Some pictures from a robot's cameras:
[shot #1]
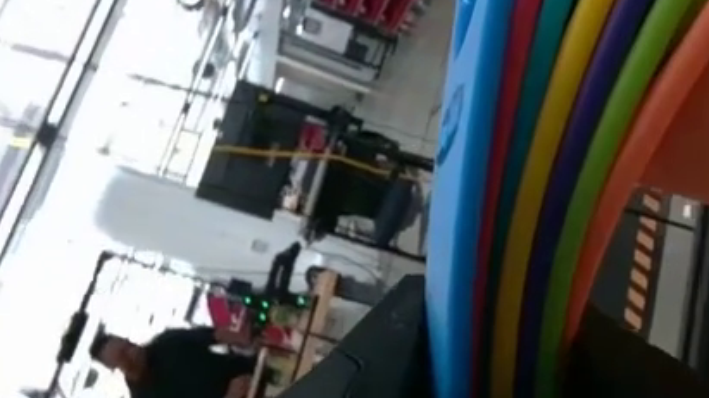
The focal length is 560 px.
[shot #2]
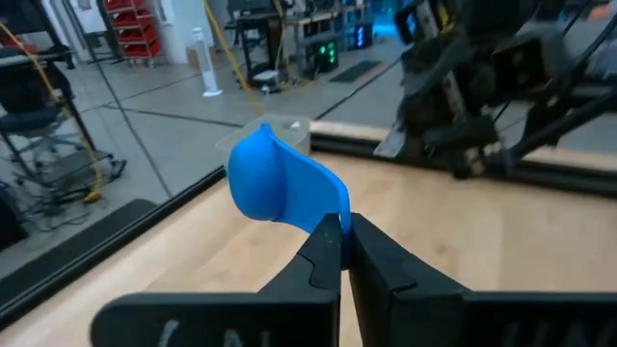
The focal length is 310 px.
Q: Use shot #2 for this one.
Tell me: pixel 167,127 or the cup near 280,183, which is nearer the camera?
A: It's the cup near 280,183.
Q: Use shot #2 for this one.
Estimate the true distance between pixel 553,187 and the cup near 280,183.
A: My estimate is 0.57 m.
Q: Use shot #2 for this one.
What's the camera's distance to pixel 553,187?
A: Looks like 0.53 m.
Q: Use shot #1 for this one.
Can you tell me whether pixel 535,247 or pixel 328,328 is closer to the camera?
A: Pretty sure it's pixel 535,247.
